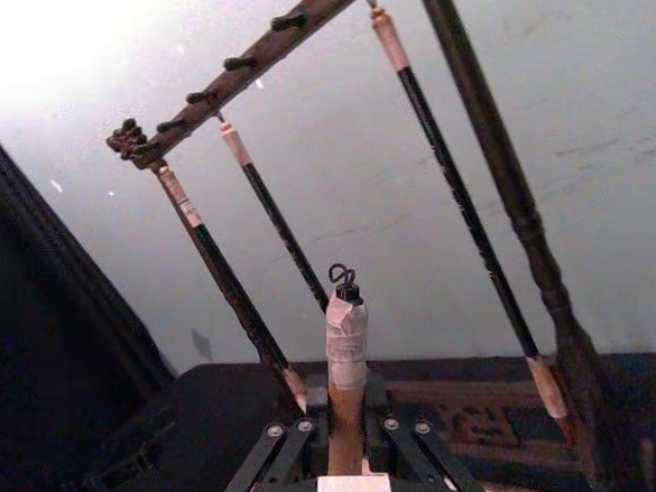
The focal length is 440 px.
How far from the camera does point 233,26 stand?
0.439 m

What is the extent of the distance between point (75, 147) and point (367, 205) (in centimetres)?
56.2

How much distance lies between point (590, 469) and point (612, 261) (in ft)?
0.621

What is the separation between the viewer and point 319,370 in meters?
0.621

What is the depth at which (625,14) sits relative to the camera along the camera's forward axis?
0.273 m

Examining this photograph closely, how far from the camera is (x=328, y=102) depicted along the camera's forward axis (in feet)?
1.388

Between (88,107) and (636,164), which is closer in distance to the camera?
(636,164)

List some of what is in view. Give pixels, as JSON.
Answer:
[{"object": "whitish cap", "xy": [345, 334]}]

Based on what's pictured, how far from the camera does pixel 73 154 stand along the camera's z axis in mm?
756

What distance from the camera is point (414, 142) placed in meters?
0.395

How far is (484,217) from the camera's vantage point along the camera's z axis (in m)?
0.394

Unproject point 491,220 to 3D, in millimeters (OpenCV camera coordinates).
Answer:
(145, -23, 392)

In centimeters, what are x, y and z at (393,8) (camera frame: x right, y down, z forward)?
(5.1, -18.8, 34.7)

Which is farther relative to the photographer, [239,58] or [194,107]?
[194,107]

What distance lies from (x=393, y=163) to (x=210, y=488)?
1.356ft

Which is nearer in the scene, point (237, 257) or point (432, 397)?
point (432, 397)

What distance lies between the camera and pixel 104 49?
1.861ft

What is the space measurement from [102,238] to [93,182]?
0.462ft
